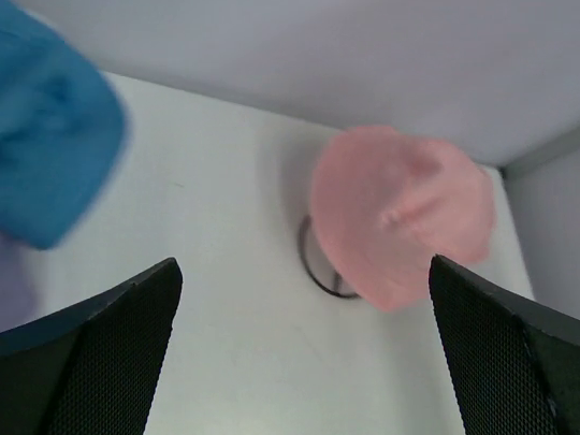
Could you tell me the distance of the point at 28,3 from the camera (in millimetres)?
460

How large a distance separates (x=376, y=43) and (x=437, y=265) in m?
0.495

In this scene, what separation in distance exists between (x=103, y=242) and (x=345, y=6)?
1.289 feet

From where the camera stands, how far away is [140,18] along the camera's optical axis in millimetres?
491

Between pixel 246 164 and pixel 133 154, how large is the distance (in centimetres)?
15.1

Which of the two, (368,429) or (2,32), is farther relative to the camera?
(368,429)

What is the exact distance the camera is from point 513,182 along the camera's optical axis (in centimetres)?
92.0

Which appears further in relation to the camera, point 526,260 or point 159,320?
point 526,260

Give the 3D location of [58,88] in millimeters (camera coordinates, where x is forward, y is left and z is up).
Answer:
(358, 194, 108)

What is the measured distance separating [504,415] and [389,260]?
0.382 m

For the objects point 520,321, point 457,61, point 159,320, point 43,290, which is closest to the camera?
point 520,321

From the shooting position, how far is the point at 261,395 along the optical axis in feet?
1.623

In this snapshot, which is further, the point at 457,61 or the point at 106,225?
the point at 457,61

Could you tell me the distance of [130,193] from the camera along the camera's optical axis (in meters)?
0.507

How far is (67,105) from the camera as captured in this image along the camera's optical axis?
360mm

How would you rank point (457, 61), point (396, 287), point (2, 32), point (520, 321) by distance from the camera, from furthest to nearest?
point (457, 61) → point (396, 287) → point (2, 32) → point (520, 321)

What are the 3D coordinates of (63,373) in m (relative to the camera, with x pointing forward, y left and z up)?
(0.082, 0.043, -0.030)

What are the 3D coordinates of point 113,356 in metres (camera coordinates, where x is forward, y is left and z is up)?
(0.101, 0.042, -0.033)

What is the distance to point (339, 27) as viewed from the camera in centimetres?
52.9

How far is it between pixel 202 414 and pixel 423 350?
1.147 ft

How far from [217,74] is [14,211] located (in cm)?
35.3

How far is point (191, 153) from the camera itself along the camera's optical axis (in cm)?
56.5

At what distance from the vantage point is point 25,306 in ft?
1.113
